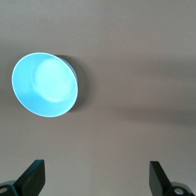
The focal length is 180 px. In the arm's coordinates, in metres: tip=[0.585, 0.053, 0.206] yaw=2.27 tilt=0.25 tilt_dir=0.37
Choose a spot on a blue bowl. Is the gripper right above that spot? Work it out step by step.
Blue bowl: at (44, 84)
Going straight down, the gripper lands at: (112, 94)
Error right in the picture ≈ -0.135 m
Error up in the picture ≈ 0.020 m
Picture right, in the arm's axes = (cos(yaw), sin(yaw)) = (cos(2.27), sin(2.27)) = (-0.644, 0.765)
Picture up, in the arm's axes = (-sin(yaw), cos(yaw)) = (-0.765, -0.644)
Move = error right * picture right + error up * picture up = -0.135 * (-0.644, 0.765) + 0.020 * (-0.765, -0.644) = (0.072, -0.116) m
Goal = tip + move = (0.585, 0.053) + (0.072, -0.116) = (0.657, -0.063) m
Length of the move = sqrt(0.072^2 + (-0.116)^2) = 0.137 m
Lined up (within 0.02 m)? 0.137 >= 0.02, so no
